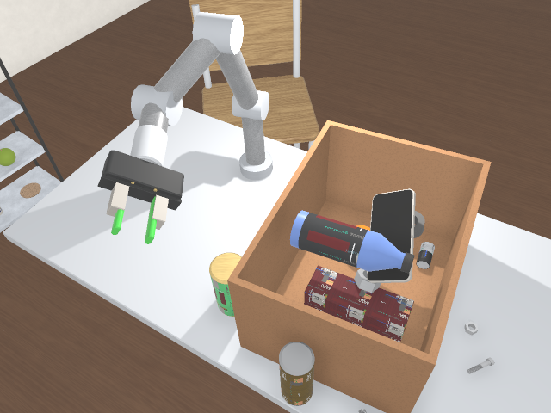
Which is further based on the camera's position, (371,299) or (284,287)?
(284,287)

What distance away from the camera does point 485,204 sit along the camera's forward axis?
216.5cm

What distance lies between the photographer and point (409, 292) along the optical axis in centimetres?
92.8

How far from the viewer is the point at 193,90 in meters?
2.82

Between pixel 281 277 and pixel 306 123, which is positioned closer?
pixel 281 277

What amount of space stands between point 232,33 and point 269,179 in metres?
0.44

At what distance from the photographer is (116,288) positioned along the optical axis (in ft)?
3.15

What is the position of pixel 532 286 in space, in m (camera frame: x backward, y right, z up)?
(-0.932, 0.486, -0.152)

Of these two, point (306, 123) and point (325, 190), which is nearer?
point (325, 190)

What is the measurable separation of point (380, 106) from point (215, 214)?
5.960 ft

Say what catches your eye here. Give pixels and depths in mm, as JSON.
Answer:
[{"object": "box", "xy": [358, 304], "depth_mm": 812}, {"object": "bottle", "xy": [347, 243], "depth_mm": 757}, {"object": "battery", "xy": [425, 255], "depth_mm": 953}, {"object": "phone", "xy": [395, 228], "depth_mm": 810}]

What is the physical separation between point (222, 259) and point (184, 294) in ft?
0.50

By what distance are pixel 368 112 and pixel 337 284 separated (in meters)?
1.94

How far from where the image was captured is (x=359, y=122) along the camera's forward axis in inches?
101.15

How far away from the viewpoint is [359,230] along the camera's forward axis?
2.523 feet

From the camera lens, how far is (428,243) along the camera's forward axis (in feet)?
3.19

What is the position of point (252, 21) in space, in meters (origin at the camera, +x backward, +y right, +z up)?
(-1.861, -0.089, 0.717)

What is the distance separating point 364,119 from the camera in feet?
8.48
